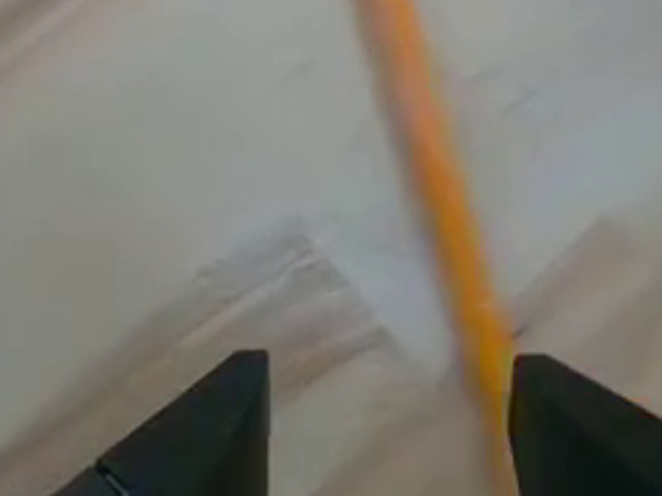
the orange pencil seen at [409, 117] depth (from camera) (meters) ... 0.170
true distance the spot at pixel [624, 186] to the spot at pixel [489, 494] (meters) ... 0.066
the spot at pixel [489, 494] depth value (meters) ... 0.170
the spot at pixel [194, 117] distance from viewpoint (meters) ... 0.161
